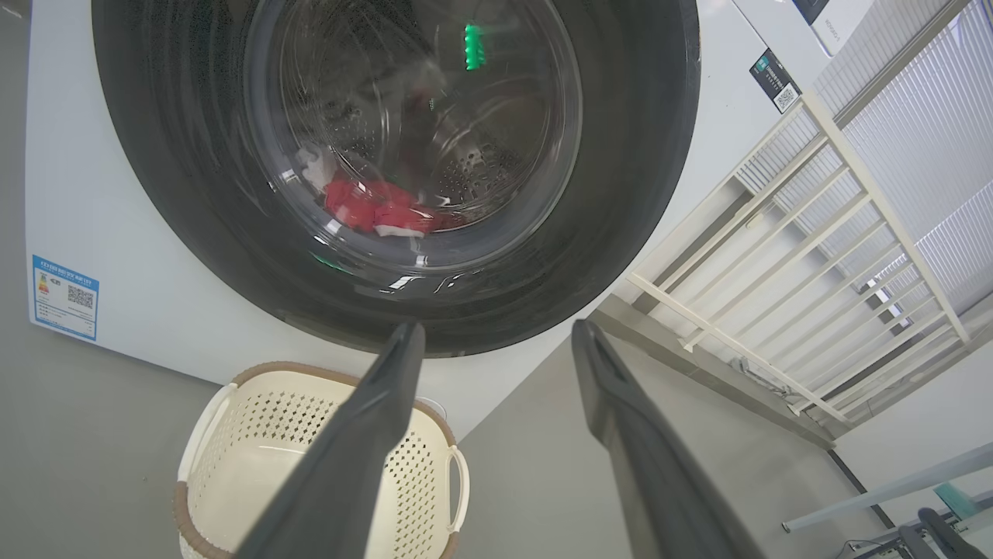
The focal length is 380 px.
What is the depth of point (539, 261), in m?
0.407
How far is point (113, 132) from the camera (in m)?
0.319
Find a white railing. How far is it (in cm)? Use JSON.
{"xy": [836, 220], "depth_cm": 144.7}
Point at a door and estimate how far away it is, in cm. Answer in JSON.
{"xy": [195, 155], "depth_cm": 31.5}
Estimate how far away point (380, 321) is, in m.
0.424
